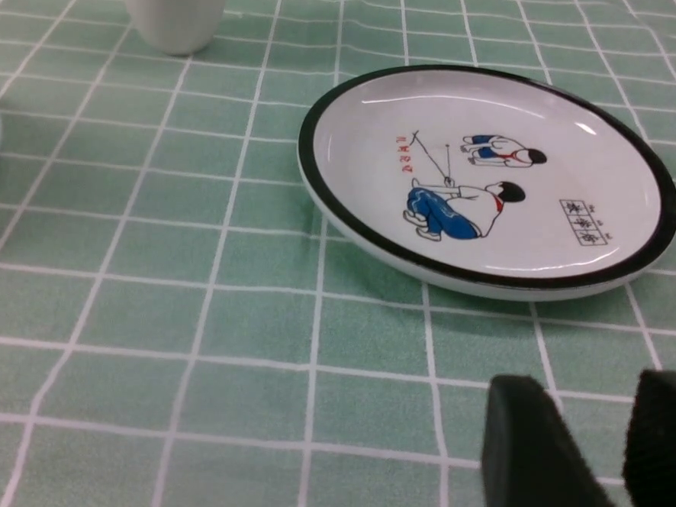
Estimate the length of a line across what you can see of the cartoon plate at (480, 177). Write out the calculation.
Real span ≈ 18.5 cm
Opposite edges: (300, 136), (674, 230)
Span in pixels = √((674 - 300)² + (230 - 136)²) = 386 px
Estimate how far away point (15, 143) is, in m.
0.368
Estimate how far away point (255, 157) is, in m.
0.377
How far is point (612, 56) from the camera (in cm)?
50.8
